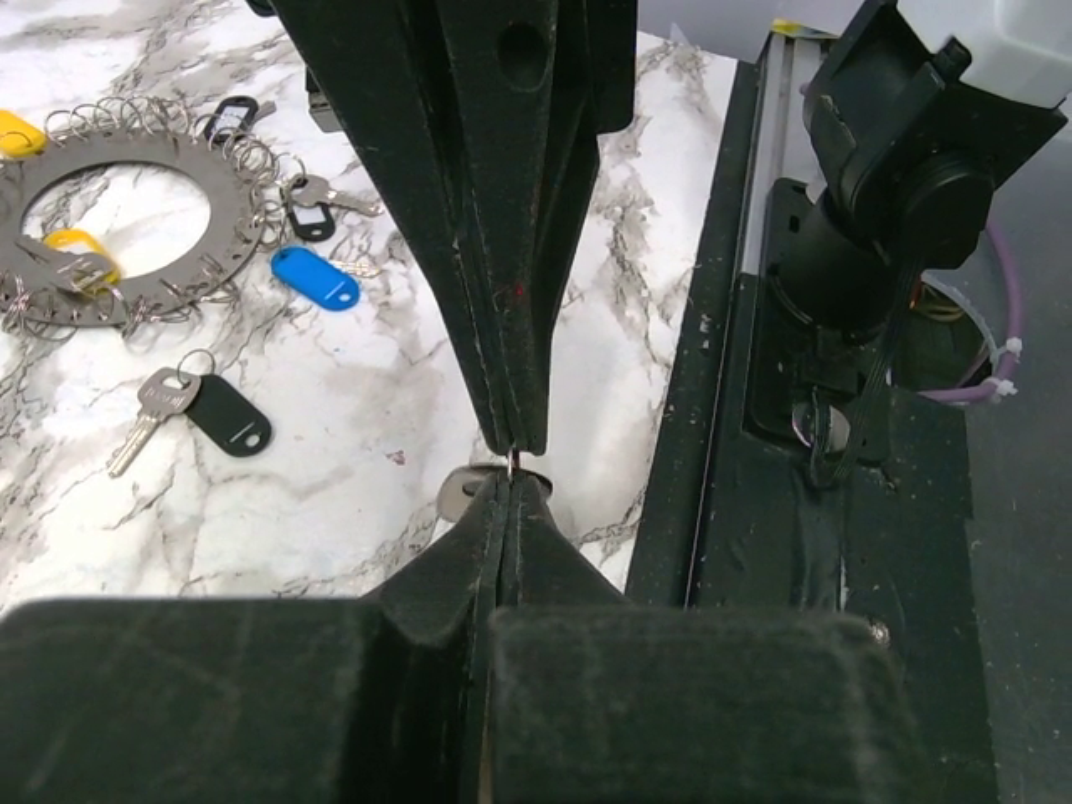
Q1. If you cut the picture in two and binned the half without the blue tag @ (298,268), which half, right or left, did you bin?
A1. right

Q2. With image rows numbered from the top starting at zero, is the row number of the black tag @ (221,411) smaller than that of the yellow tag @ (72,242)?
A2. no

Q3. Suppose the blue tag @ (298,268) is to be moved into the yellow tag @ (72,242)'s column of the photo. Is the needed shift toward the left?
A3. yes

